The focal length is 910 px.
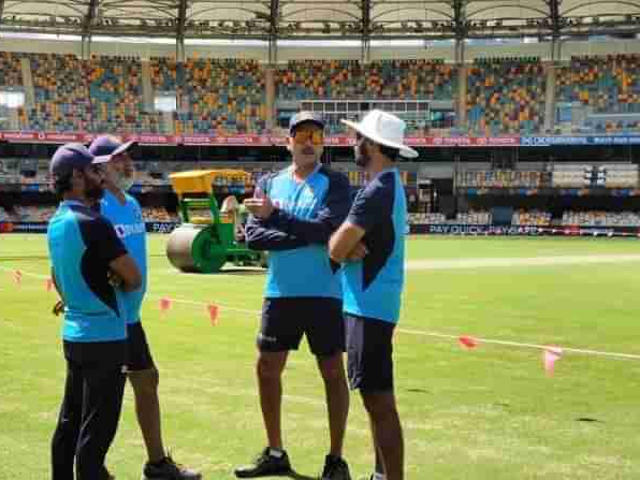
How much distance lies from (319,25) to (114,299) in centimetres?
6224

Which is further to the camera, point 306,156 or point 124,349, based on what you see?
point 306,156

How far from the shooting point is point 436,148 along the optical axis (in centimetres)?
6722

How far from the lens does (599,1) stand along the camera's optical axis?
5820cm

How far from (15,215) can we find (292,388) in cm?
5622

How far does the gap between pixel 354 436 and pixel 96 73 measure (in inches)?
2505

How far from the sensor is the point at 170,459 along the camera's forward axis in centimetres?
579

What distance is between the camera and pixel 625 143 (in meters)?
60.5

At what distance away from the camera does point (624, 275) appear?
934 inches

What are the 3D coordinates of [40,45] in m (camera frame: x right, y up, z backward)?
(-20.70, 14.38, -66.49)

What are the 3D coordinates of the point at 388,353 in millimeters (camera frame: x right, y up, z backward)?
(386, -645, -5150)

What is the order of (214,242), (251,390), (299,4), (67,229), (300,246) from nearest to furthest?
(67,229) → (300,246) → (251,390) → (214,242) → (299,4)

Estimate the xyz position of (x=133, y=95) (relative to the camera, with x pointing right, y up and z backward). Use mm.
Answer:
(-13812, 10748, -66814)

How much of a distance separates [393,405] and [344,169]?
6284 centimetres

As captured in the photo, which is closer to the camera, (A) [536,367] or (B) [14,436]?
(B) [14,436]

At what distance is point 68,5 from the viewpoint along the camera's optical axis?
188ft

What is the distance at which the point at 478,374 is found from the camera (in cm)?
955

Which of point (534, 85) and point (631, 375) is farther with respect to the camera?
point (534, 85)

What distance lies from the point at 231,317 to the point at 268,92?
55817 mm

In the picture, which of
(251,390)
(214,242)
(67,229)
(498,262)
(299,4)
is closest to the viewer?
(67,229)

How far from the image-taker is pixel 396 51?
6851cm

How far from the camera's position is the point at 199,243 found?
76.2ft

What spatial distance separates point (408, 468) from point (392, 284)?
1.53 m
